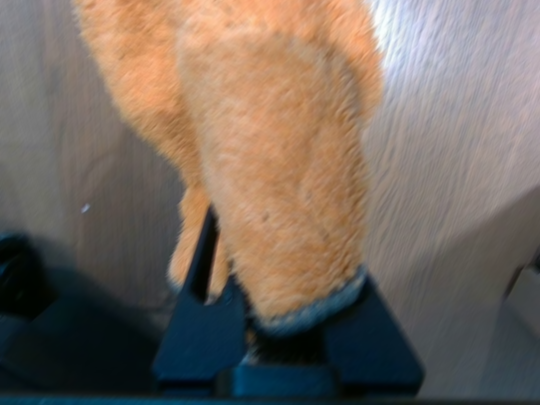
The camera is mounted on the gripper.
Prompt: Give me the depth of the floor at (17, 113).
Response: around 40.7 cm

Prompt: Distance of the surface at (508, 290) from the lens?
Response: around 55.2 cm

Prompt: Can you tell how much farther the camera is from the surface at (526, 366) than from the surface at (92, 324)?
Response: around 18.1 cm

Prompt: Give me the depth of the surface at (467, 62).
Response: around 41.3 cm

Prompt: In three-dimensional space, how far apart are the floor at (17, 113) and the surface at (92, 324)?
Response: around 28.1 cm

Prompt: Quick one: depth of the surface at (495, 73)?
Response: around 42.1 cm

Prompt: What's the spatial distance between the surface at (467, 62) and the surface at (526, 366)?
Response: around 52.1 cm

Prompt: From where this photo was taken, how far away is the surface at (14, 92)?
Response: around 39.6 cm

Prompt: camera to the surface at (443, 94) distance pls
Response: around 42.6 cm

